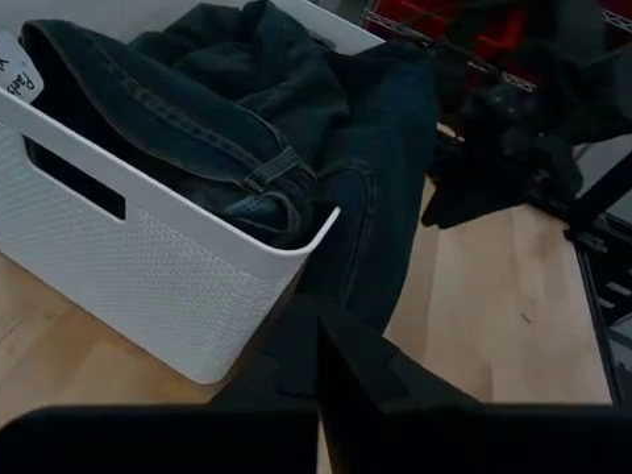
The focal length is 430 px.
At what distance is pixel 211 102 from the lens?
27.9 cm

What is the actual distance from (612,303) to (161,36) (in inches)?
37.64

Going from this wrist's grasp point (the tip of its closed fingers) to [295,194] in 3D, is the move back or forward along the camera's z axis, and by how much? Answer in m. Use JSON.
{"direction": "forward", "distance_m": 0.157}

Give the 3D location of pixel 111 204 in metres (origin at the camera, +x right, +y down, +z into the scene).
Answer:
(-0.129, -0.020, 0.258)

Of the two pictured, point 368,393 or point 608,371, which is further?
point 608,371

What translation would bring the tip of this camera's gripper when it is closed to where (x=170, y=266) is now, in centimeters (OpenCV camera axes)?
(-9.1, -0.2, 14.8)

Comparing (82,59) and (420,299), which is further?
(420,299)

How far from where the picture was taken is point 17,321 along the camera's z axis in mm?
352

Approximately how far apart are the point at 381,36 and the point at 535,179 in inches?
72.76

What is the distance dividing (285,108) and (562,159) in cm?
24.7

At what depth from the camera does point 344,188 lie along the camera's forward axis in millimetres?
282

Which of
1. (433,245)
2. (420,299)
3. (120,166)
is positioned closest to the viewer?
(120,166)

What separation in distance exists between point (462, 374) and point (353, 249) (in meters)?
0.294

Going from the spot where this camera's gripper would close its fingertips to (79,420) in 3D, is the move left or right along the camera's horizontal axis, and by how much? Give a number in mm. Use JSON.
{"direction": "left", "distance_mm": 20}

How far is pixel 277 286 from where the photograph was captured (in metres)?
0.253

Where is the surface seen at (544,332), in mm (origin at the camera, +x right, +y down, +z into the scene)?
(307, 129, 600)

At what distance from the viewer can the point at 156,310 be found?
0.996ft

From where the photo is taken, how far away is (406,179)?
328mm

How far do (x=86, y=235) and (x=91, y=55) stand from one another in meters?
0.114

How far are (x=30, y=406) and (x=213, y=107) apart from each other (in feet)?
0.899

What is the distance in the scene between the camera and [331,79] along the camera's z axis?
1.161 ft

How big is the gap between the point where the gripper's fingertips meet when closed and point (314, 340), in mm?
30

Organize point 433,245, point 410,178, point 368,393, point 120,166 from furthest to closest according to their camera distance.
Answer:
point 433,245 → point 410,178 → point 120,166 → point 368,393

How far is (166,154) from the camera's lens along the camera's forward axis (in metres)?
0.260

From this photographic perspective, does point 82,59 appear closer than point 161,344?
Yes

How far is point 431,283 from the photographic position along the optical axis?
0.584 metres

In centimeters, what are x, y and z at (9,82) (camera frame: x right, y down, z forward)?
(-19.2, -9.8, 25.0)
